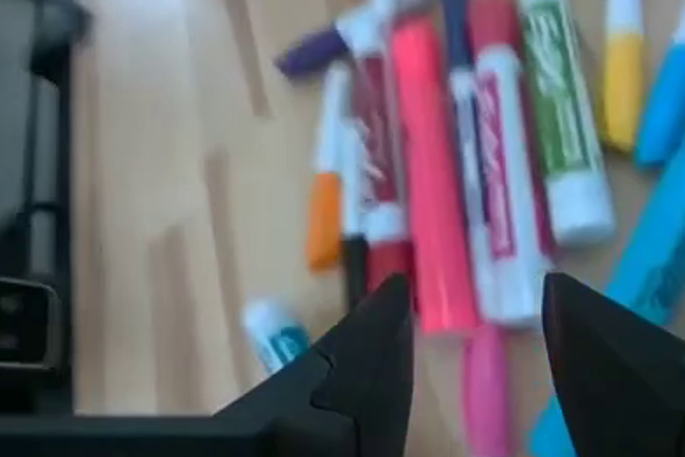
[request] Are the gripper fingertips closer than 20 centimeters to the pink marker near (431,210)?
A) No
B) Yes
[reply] B
